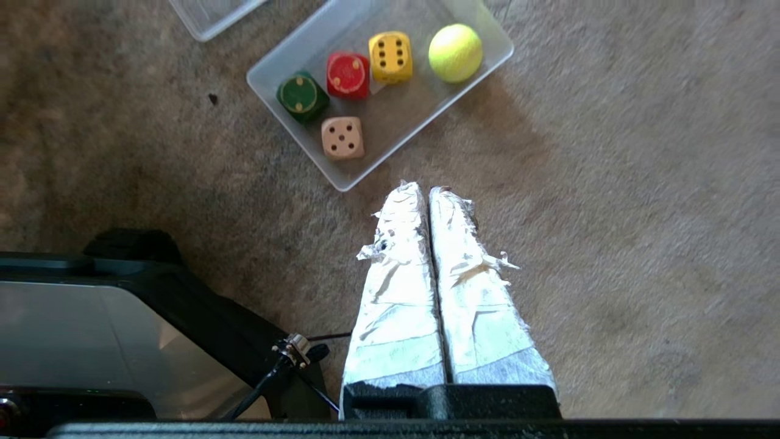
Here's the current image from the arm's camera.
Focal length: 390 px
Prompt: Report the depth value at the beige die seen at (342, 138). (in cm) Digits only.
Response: 49.4

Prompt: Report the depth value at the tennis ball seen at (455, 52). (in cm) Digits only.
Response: 46.7

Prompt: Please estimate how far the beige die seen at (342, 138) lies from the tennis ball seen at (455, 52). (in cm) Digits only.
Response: 17.2

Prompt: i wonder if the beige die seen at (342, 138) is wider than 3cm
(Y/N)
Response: Y

